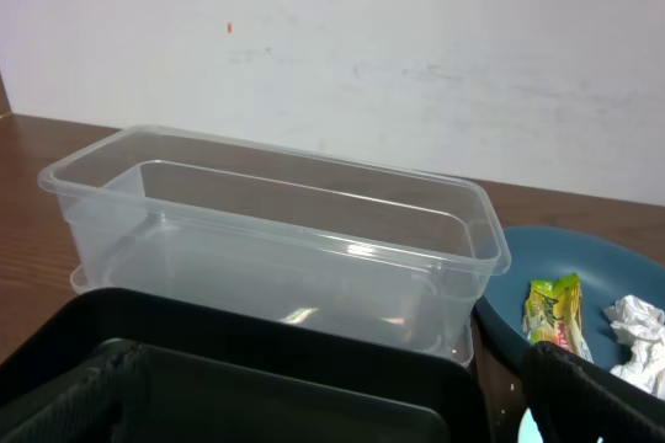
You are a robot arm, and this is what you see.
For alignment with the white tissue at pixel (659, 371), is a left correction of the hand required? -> No
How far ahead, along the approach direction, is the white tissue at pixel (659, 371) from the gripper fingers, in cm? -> 14.5 centimetres
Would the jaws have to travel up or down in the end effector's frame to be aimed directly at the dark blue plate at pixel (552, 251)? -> Down
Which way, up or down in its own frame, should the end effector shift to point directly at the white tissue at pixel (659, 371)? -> Down
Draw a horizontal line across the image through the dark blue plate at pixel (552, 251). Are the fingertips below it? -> Yes
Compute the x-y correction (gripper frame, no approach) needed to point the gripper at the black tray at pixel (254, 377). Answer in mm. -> 55 millimetres left and 143 millimetres down
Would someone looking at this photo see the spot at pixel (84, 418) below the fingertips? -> Yes
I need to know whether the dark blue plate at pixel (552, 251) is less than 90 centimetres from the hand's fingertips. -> Yes
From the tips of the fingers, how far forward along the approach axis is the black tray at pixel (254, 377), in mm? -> 128 millimetres
